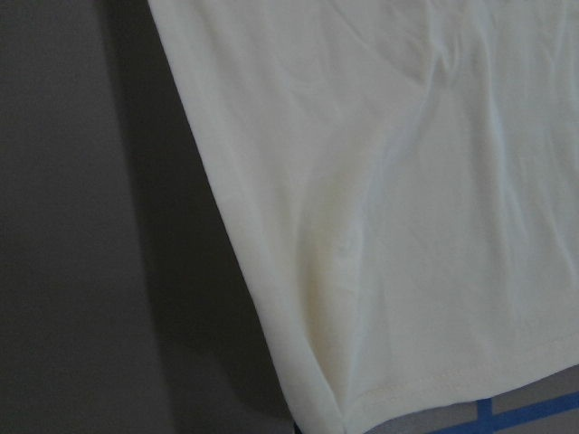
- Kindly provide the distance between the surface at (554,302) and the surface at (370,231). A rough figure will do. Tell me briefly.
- Approximately 0.13 meters.
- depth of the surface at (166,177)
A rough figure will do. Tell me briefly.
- About 0.18 meters from the camera.
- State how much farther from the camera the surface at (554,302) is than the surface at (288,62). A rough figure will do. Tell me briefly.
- 0.05 meters more distance.
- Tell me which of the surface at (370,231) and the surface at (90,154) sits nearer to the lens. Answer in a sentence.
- That would be the surface at (90,154).
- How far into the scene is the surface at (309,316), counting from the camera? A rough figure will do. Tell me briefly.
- Looks like 0.20 meters.
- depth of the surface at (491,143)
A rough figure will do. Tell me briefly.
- 0.23 meters, roughly.
